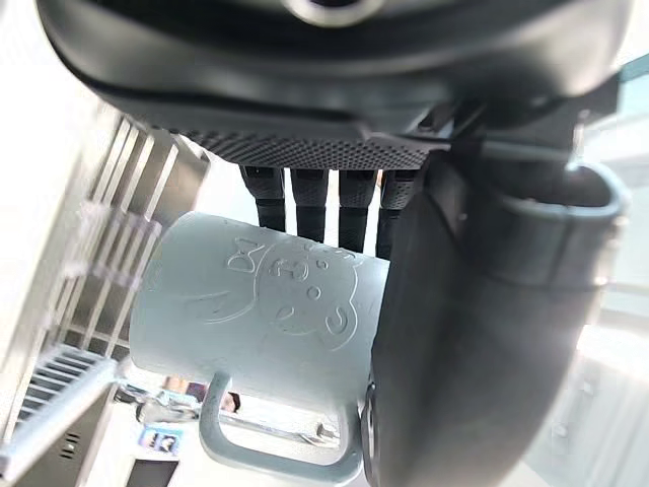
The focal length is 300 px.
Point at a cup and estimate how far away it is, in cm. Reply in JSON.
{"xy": [265, 315], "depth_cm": 10.6}
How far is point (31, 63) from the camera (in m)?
0.145
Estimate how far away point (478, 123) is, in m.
0.048
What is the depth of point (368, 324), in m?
0.104
